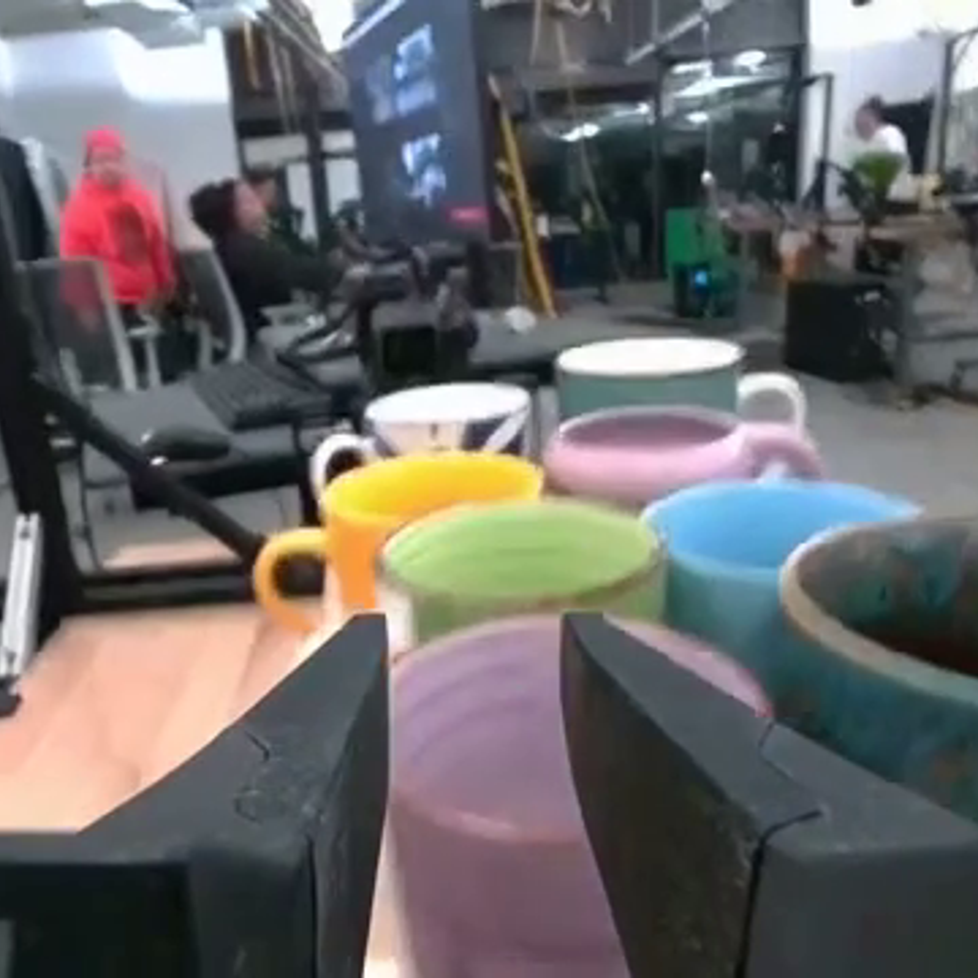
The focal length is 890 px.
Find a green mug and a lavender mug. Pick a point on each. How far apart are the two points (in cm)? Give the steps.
Green mug: at (490, 560), depth ≈ 28.2 cm
Lavender mug: at (615, 476), depth ≈ 35.6 cm
Offset across the image ≈ 6.4 cm
Depth offset = 35.6 − 28.2 = 7.4 cm
Total distance = √(offset across the image² + depth offset²) = √(6.4² + 7.4²) = 9.8 cm
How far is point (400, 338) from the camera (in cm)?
66.3
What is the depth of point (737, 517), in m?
0.322
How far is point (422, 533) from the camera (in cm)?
29.8
